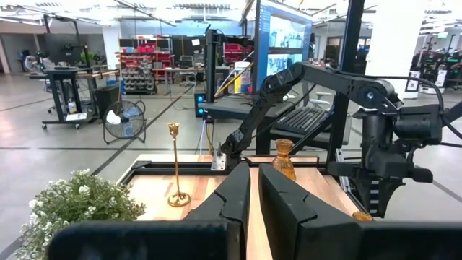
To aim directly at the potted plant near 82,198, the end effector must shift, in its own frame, down.
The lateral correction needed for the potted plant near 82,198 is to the left.
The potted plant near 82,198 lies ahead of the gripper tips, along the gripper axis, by 7.7 inches.
